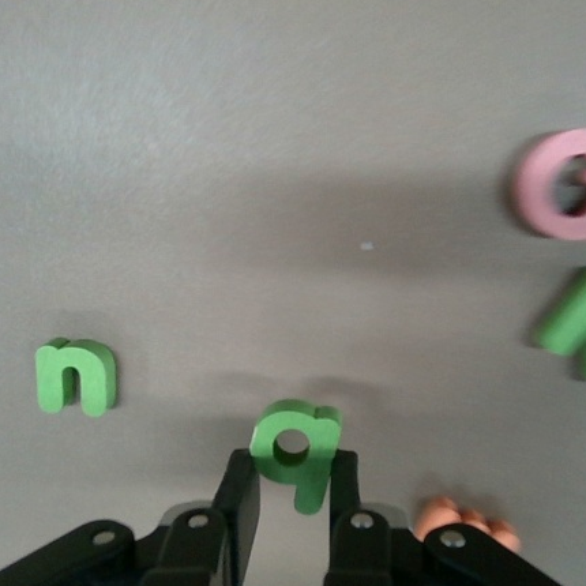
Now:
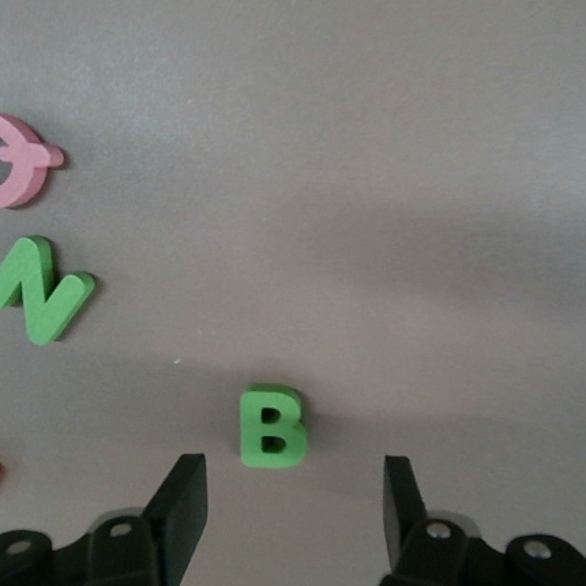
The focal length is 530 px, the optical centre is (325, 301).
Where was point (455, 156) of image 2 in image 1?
out of view
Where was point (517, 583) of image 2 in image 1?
on the gripper
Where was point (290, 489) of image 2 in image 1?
out of view
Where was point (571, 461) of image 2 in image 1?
out of view
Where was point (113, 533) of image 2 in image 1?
on the gripper
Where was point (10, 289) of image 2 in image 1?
[585, 330]
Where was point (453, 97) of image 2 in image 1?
out of view
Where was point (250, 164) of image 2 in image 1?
out of view
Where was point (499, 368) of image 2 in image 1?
out of view
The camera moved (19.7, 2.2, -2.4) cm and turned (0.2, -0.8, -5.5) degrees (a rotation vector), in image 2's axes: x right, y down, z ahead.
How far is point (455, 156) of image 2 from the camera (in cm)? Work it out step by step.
Match in image 1: out of view, so can't triangulate
Depth by eye ≈ 17.9 cm
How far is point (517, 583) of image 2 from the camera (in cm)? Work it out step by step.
Match in image 1: it moves with the camera, so can't triangulate
Depth by eye ≈ 10.2 cm
